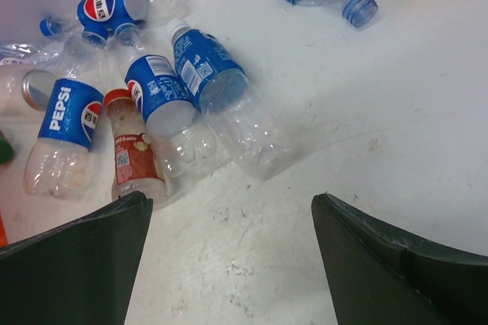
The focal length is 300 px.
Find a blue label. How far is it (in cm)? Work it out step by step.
Pixel: (74, 107)
Edges: (64, 140), (81, 83)
Size in the image = √((81 − 64)² + (140 − 83)²) = 59 px
Physical size ≈ 7.4 cm
Distance from the camera = focal length × physical size / size in the image = 300 × 7.4 / 59 = 37.6 cm
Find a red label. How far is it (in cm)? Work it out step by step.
Pixel: (137, 166)
Edges: (115, 160), (154, 156)
Size in the image = √((154 − 115)² + (160 − 156)²) = 39 px
Physical size ≈ 3.9 cm
Distance from the camera = focal length × physical size / size in the image = 300 × 3.9 / 39 = 30.0 cm
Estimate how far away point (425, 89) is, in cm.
28.9
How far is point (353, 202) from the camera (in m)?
0.28
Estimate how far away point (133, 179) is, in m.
0.28
